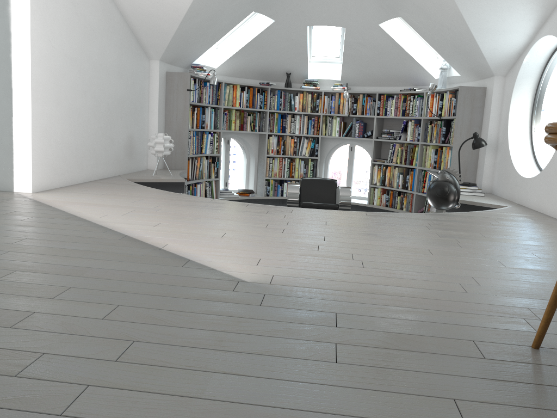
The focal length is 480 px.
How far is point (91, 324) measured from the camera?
1572 mm

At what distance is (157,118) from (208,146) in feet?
3.66

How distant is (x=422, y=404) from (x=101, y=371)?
0.84 meters

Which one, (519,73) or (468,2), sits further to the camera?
(519,73)

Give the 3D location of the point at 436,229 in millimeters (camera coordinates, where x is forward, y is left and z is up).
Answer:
(3557, -1166, -257)

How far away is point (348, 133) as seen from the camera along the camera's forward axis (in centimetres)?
838

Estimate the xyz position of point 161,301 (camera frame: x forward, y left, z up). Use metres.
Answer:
(1.81, 0.44, -0.40)

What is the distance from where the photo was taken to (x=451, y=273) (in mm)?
2417

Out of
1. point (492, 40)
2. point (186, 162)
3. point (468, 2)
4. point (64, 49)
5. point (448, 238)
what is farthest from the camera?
point (186, 162)

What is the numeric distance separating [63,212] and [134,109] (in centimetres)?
298

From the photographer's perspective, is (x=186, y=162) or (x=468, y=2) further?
(x=186, y=162)

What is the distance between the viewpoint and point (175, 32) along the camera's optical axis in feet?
19.1

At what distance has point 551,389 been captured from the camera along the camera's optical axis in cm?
133

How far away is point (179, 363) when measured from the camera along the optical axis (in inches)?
53.2

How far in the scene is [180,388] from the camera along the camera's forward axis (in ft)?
4.03

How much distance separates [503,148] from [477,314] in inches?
181

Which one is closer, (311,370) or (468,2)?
(311,370)

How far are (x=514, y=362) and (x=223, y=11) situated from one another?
5.49m

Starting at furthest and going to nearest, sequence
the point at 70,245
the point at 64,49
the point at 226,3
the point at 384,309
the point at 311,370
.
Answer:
the point at 226,3 > the point at 64,49 > the point at 70,245 > the point at 384,309 > the point at 311,370

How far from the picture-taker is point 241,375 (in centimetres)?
131

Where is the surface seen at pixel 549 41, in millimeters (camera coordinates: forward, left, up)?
(5119, -2879, 1628)

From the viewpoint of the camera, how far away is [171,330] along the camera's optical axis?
1.57m

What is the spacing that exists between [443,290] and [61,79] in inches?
151
